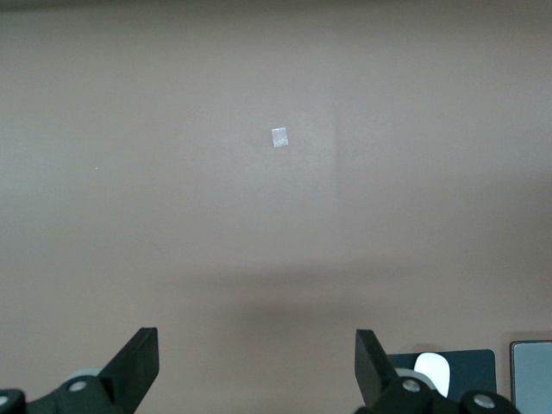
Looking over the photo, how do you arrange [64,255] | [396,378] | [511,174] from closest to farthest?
[396,378] < [511,174] < [64,255]

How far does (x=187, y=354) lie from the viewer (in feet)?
1.920

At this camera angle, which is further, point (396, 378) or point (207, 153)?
point (207, 153)

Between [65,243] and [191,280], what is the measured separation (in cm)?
23.4

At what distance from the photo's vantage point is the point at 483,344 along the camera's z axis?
0.557m

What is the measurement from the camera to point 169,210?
0.576 meters

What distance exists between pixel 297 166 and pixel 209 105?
7.17 inches

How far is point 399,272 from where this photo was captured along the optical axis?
560 millimetres

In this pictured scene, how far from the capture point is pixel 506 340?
555mm

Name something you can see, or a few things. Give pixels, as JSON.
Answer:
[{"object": "mouse", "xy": [433, 372]}]

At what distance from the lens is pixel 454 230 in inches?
21.72

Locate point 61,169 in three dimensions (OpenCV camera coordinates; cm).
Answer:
(-38.1, -7.3, 58.2)

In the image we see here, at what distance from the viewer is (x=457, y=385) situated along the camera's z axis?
560 millimetres

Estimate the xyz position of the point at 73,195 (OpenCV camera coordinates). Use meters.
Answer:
(-0.361, -0.027, 0.584)

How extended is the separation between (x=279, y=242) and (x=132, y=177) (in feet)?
0.911

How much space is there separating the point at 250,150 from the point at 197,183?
0.107m

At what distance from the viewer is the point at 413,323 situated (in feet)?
1.844
